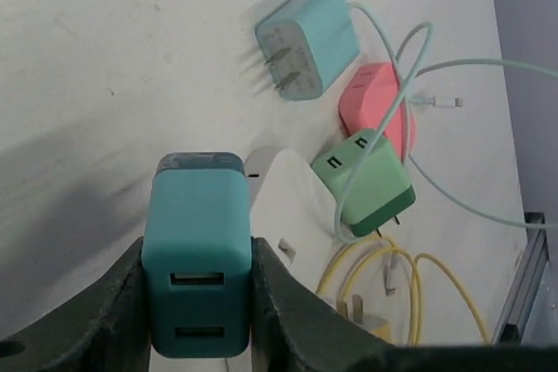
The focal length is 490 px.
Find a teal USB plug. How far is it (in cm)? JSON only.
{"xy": [196, 240], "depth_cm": 11.6}
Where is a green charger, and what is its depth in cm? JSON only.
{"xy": [381, 190], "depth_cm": 25.8}
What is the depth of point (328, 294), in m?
0.28
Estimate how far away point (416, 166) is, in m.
0.36
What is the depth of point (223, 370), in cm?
21.5
